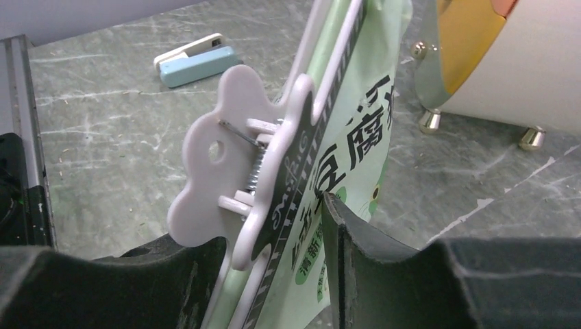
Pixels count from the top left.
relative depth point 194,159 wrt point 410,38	-40 cm
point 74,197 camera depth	32 cm
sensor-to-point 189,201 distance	8 cm
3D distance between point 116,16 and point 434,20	47 cm
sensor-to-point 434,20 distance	35 cm
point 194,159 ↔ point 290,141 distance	3 cm
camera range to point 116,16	47 cm
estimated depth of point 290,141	9 cm
